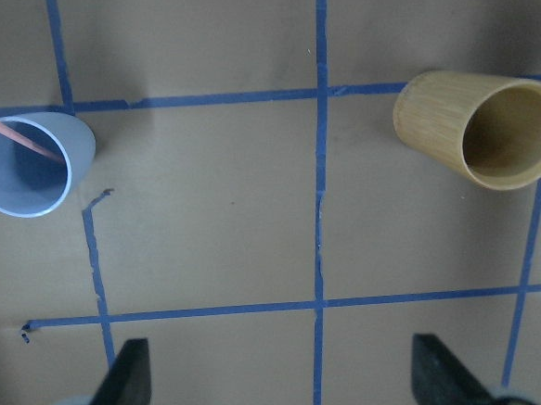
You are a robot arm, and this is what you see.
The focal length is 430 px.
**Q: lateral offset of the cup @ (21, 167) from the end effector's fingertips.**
About 8.4 inches left, I think.

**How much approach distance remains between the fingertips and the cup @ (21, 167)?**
9.1 inches ahead.

